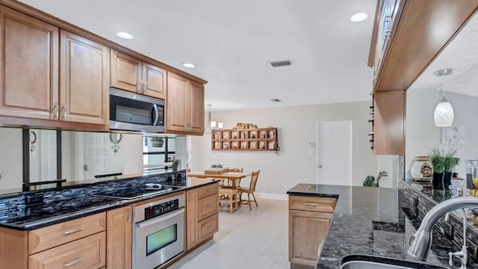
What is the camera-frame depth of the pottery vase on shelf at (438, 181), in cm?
197.4
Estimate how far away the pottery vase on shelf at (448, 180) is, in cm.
197.0
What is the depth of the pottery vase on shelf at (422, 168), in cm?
238.7
